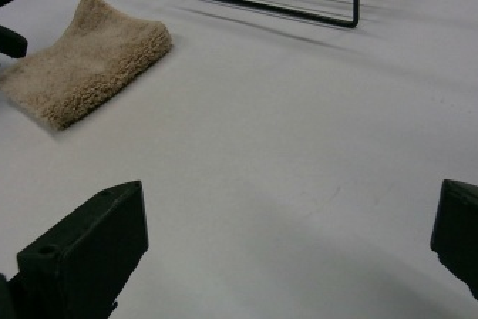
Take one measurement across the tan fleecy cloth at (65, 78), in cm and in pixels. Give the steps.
Physical size ≈ 12.2 cm
Opposite edges: (30, 111), (132, 18)
Size in pixels = √((132 − 30)² + (111 − 18)²) = 138 px
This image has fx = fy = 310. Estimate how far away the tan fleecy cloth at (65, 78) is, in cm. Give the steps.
Depth = focal length × physical size ÷ size in pixels = 310 × 12.2 ÷ 138 = 27.4 cm
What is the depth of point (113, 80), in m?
0.25
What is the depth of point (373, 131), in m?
0.17
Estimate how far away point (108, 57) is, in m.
0.26
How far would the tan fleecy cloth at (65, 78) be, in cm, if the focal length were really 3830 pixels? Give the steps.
Depth = focal length × physical size ÷ size in pixels = 3830 × 12.2 ÷ 138 = 338.6 cm
